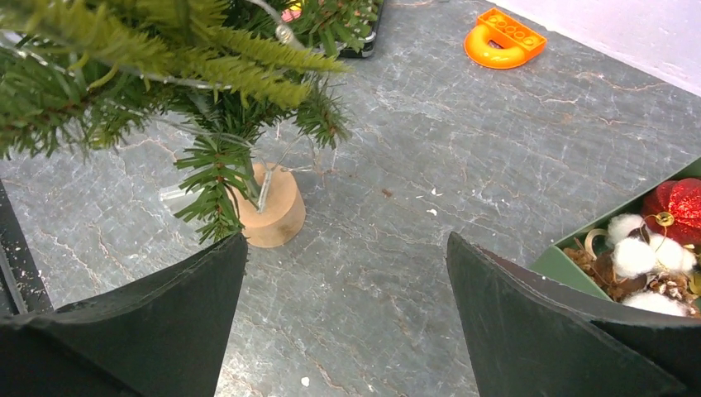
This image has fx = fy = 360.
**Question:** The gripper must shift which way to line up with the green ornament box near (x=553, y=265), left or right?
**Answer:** right

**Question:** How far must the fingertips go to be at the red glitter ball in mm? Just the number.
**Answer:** 302

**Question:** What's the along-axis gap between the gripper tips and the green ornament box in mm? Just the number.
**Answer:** 61

